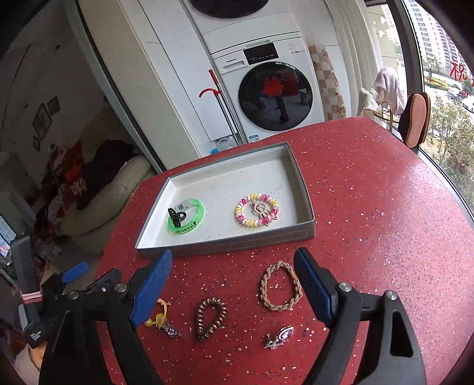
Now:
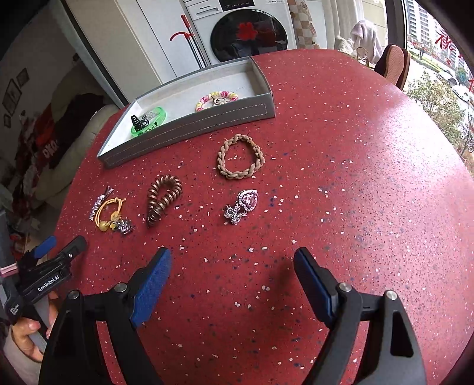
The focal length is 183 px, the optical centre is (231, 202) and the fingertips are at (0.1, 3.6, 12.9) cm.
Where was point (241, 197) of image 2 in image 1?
[280, 334]
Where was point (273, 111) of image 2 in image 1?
[313, 231]
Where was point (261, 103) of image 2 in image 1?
[303, 229]
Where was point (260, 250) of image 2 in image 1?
[291, 369]
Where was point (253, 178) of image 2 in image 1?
[291, 310]
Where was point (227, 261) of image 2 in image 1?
[265, 374]
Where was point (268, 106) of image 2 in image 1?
[310, 230]
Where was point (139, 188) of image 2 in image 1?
[183, 296]
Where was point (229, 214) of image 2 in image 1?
[269, 345]
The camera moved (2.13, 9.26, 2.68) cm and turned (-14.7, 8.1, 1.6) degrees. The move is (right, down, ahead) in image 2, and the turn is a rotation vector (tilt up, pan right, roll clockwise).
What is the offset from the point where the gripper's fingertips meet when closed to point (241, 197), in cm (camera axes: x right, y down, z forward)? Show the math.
In image 1: (280, 334)
Lens distortion: too large to triangulate
Depth ≈ 14.7 cm
Right of the camera = (x − centre x) × depth / focal length = (241 − 231) × 14.7 / 183 = 0.8 cm
Down from the camera = (y − centre y) × depth / focal length = (197 − 202) × 14.7 / 183 = -0.4 cm
From the fingertips = (right, down, depth) − fingertips = (0.8, -0.4, 14.7) − (0.1, 3.6, 12.9) = (0.7, -4.0, 1.8) cm
Would closing now pinch that exact spot? no
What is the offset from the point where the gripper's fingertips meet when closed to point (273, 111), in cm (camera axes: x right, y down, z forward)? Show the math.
In image 1: (313, 231)
Lens distortion: too large to triangulate
Depth ≈ 20.2 cm
Right of the camera ≈ 5.1 cm
Down from the camera ≈ -11.3 cm
From the fingertips = (right, down, depth) − fingertips = (5.1, -11.3, 20.2) − (0.1, 3.6, 12.9) = (5.0, -14.9, 7.3) cm
Would closing now pinch that exact spot? no
